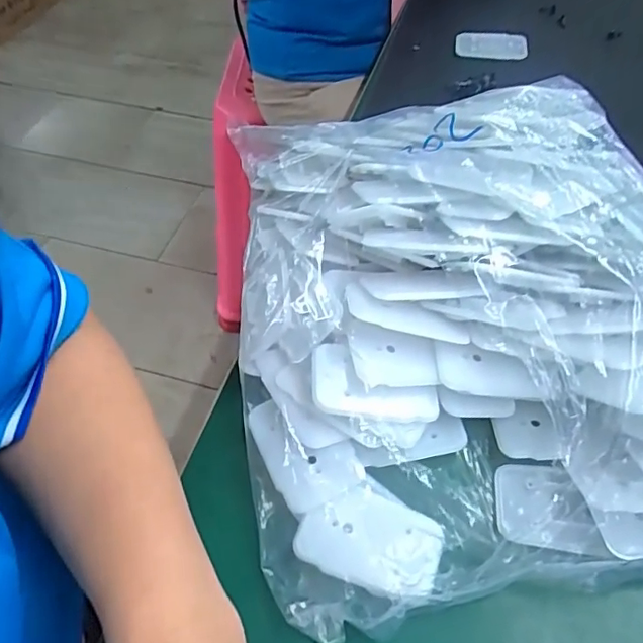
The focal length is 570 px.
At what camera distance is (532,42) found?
0.574 m

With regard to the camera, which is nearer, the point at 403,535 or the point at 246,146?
the point at 403,535

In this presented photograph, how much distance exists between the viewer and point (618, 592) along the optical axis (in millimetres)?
268

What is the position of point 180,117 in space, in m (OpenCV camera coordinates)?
(-0.442, -0.638, 1.770)

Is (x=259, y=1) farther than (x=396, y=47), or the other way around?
(x=259, y=1)

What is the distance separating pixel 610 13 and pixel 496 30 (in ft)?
0.460

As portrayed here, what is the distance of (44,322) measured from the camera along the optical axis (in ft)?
0.828

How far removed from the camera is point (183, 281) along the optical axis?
136.9 cm

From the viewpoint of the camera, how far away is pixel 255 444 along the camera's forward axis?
309mm

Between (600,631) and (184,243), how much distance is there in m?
1.351

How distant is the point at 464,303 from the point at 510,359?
0.039 metres

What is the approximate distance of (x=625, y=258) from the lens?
29.0 cm

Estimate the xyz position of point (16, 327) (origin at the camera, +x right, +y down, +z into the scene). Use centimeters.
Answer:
(-12.8, 0.2, 23.7)

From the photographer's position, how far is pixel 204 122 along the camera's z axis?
1739 millimetres

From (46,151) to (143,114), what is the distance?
1.037 ft

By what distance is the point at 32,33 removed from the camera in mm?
2044

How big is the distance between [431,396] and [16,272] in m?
0.207

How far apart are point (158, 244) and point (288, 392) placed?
50.40 inches

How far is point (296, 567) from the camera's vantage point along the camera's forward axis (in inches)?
10.83

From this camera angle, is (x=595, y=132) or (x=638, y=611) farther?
(x=595, y=132)

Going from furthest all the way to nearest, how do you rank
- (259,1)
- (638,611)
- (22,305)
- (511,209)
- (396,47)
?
(259,1), (396,47), (511,209), (638,611), (22,305)

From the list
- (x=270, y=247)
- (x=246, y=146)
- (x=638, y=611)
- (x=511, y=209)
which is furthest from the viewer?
(x=246, y=146)

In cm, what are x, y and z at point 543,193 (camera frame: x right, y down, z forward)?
(12.5, -7.2, 31.9)
